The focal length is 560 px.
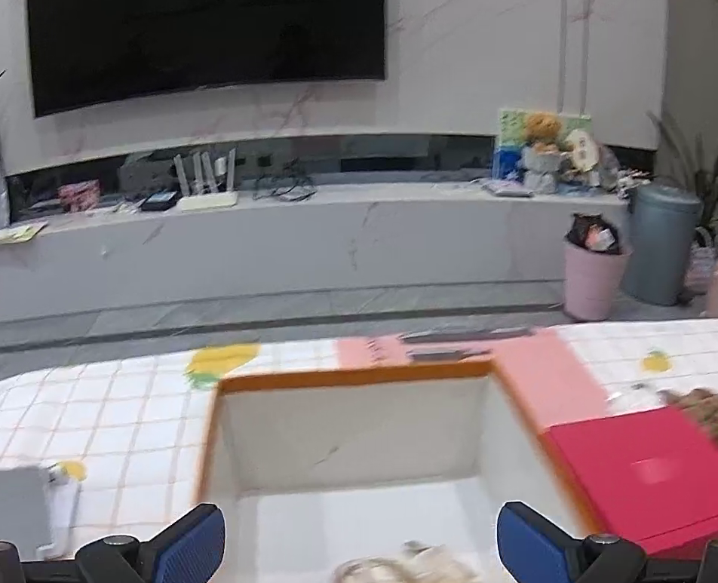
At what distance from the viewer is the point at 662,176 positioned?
2100 millimetres

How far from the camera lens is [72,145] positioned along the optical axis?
1.763 metres

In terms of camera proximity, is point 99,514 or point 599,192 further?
point 599,192

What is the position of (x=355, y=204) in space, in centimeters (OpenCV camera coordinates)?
(-1.0, -27.1, 173.4)

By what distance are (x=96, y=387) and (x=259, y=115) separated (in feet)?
4.706

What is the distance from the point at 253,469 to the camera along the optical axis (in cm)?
42.9

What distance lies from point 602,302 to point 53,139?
1.895 meters

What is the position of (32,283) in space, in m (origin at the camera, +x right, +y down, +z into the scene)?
(-1.084, -0.061, 1.662)

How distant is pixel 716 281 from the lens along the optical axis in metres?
1.603

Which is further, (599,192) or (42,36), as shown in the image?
(599,192)

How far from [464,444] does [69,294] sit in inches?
64.59

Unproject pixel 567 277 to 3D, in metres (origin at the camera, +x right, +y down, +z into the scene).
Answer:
(0.631, -0.055, 1.641)

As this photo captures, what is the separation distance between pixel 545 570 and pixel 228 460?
13.28 inches

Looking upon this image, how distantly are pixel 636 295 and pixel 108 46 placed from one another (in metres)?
1.948

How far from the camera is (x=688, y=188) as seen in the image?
6.838 feet

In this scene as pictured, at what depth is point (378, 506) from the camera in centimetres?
42.3

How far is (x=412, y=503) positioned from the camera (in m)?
0.425

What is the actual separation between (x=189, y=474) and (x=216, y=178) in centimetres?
152.8

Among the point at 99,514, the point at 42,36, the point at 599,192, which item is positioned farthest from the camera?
the point at 599,192

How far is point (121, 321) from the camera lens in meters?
1.673

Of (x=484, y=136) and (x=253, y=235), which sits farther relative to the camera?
(x=484, y=136)

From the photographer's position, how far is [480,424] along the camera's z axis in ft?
1.420

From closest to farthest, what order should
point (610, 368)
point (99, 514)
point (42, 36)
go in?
point (99, 514)
point (610, 368)
point (42, 36)
